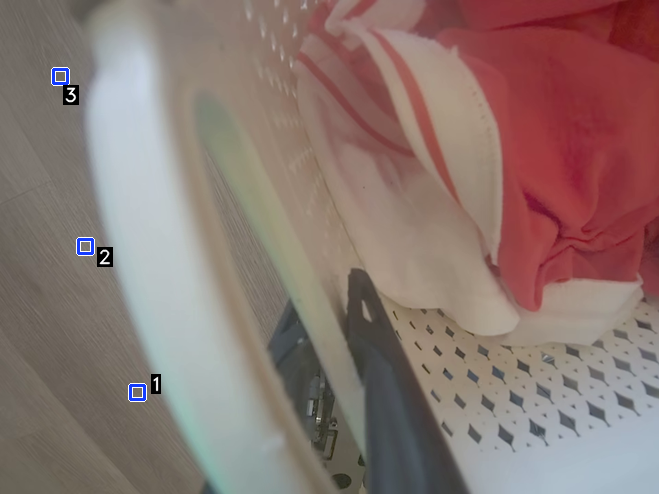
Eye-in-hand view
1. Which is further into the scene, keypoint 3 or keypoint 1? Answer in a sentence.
Out of keypoint 3 and keypoint 1, the one further from the camera is keypoint 1.
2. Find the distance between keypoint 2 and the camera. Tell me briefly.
The image puts keypoint 2 at a depth of 43 cm.
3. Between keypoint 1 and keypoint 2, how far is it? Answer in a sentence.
In the real scene, keypoint 2 and keypoint 1 are separated by 23 cm, point to point.
